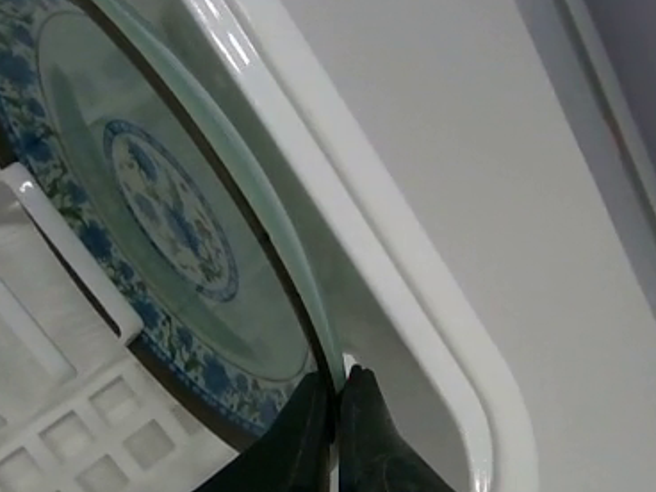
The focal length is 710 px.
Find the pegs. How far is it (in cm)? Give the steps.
Location: (65, 241)
Edges: (12, 165), (135, 338)
Span in the image = sqrt((135 - 12)^2 + (338 - 165)^2) = 212 px
Actual span: about 6.5 cm
Distance = focal length * actual span / span in the image = 710 * 6.5 / 212 = 21.8 cm
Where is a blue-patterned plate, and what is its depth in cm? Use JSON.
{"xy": [131, 200], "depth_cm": 19.4}
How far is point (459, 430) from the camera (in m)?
0.159
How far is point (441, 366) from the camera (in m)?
0.157
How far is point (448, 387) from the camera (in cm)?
15.8
